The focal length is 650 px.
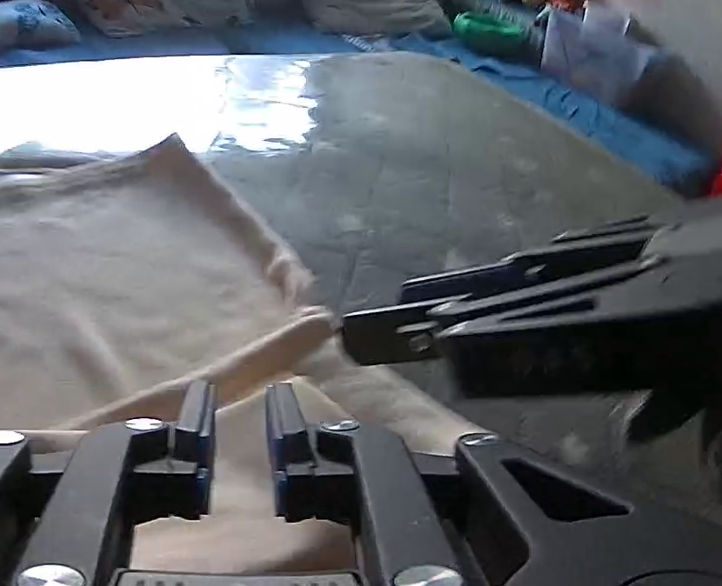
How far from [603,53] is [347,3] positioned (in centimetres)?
94.4

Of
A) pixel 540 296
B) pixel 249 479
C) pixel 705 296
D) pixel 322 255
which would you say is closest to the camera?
pixel 705 296

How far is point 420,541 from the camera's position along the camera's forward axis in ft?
0.240

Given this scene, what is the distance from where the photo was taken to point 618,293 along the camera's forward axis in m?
0.154

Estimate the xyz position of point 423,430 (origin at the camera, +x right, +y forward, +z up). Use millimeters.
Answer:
(27, 268, -58)

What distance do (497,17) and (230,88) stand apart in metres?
2.120

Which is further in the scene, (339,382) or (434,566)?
(339,382)

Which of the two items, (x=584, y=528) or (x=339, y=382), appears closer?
(x=584, y=528)

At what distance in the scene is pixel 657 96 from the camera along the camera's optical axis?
2.107 meters

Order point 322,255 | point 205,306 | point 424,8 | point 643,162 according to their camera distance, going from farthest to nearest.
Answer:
point 424,8 → point 643,162 → point 322,255 → point 205,306

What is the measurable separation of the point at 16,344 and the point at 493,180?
1.318ft

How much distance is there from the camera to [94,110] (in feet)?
1.584

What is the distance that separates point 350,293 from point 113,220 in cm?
14.7

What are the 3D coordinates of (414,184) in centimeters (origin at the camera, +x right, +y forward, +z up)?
(4.2, 49.4, 8.2)

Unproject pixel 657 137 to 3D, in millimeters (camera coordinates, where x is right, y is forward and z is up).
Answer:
(976, 1896, 471)

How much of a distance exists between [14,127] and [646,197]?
57.6 centimetres

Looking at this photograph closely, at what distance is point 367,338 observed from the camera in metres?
0.225

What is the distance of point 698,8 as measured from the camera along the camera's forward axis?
1910mm

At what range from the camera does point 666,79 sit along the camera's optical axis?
2083 mm

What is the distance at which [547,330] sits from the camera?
0.492 feet

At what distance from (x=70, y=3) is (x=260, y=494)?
6.303ft

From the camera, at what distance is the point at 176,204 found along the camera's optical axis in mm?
395

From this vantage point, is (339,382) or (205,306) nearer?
(339,382)
